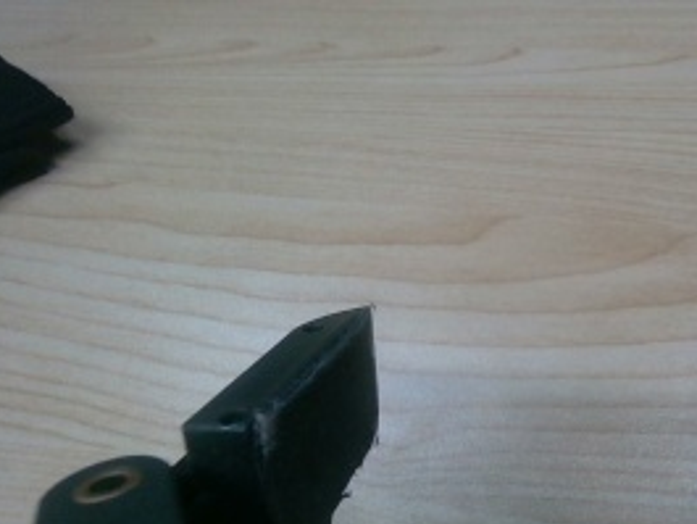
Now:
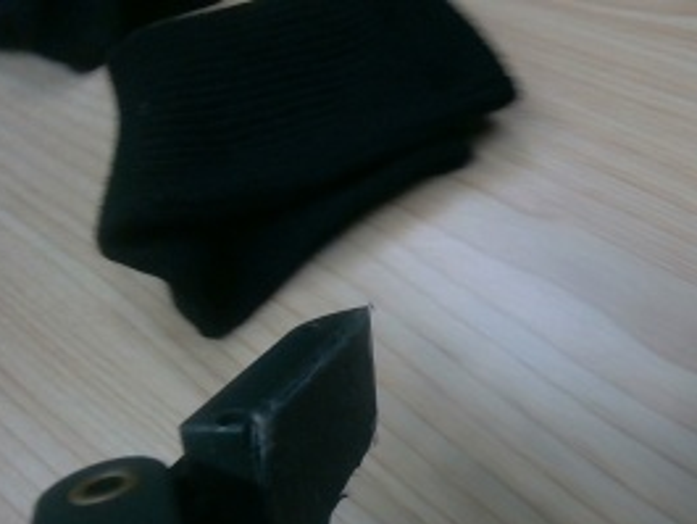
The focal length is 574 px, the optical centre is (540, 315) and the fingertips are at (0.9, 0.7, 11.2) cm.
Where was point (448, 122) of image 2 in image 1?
[9, 135]
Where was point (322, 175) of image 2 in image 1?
out of view
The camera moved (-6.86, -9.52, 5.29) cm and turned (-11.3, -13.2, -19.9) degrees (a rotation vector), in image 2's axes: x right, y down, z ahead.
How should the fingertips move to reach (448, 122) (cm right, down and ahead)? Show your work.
Match in image 1: (9, 135)
Lens distortion: small
With the camera's turn undone = (9, 135) rotated by (11.3, 13.2, 19.9) degrees = (273, -103)
Disparity in y = -103 - 122 = -225 px
Pixels from centre = -103 - 315 = -418 px
Depth = (focal length * move down - pixels from centre * move ahead) / disparity = (574 * (-9.52) - (-418) * 5.29) / (-225) = (-5464.48 - (-2211.22)) / (-225) = -3253.26 / (-225) = 14.5 cm
Right of the camera = (x - centre x) * depth / focal length = (448 - 540) * 14.5 / 574 = -2.3 cm
Down from the camera = (y - centre y) * depth / focal length = (122 - 315) * 14.5 / 574 = -4.9 cm
Offset = (right, down, depth) - fingertips = (-2.3, -4.9, 14.5) - (0.9, 0.7, 11.2) = (-3.2, -5.6, 3.3) cm
Between the fingers? no
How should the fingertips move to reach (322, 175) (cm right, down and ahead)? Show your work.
Match in image 1: out of view, so can't triangulate
Estimated depth: about 14.1 cm
Right of the camera = (x - centre x) * depth / focal length = (322 - 540) * 14.1 / 574 = -5.4 cm
Down from the camera = (y - centre y) * depth / focal length = (175 - 315) * 14.1 / 574 = -3.4 cm
Offset = (right, down, depth) - fingertips = (-5.4, -3.4, 14.1) - (0.9, 0.7, 11.2) = (-6.3, -4.1, 2.9) cm
Between the fingers? no
